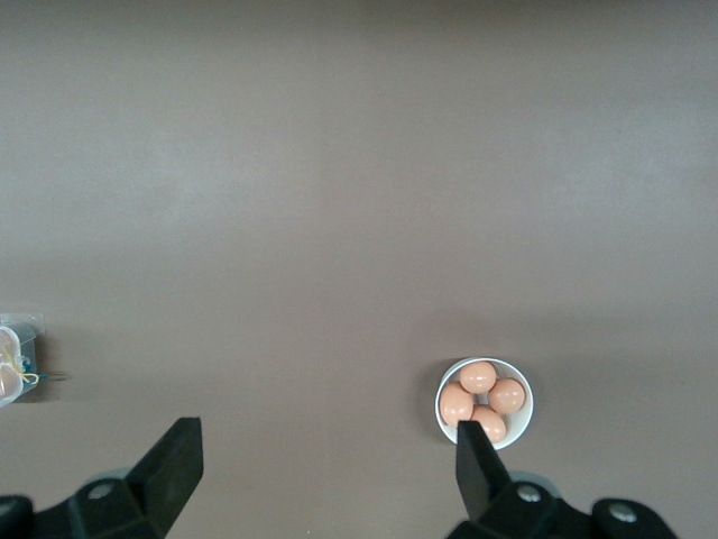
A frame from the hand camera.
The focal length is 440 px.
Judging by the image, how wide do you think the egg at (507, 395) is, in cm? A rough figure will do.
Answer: approx. 4 centimetres
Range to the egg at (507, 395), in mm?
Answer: approx. 517 millimetres
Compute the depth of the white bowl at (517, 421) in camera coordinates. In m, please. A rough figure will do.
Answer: approx. 0.52 metres
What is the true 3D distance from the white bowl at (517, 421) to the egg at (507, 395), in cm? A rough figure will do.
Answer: approx. 4 centimetres
